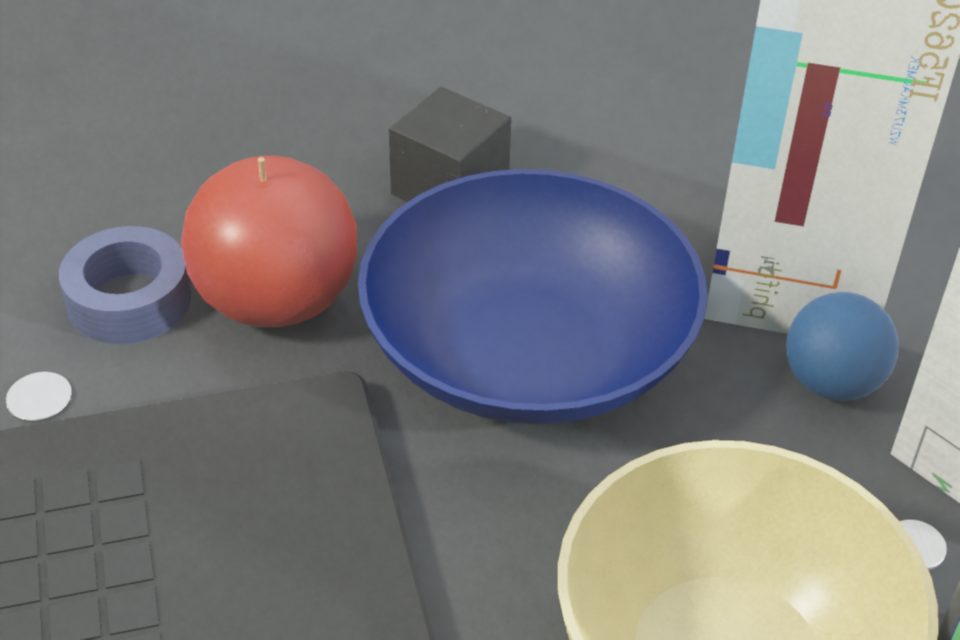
sensor-to-point (199, 487) distance (inches): 21
point (632, 380) observed depth (inches): 23
the coin near (39, 397) depth (from camera) (inches): 23
Euclidean distance the ball near (842, 346) to the cube near (446, 143) (inches): 8
the cube near (446, 143) camera depth (inches): 25
distance from camera to point (797, 583) (inches): 20
point (389, 246) z distance from camera (inches): 24
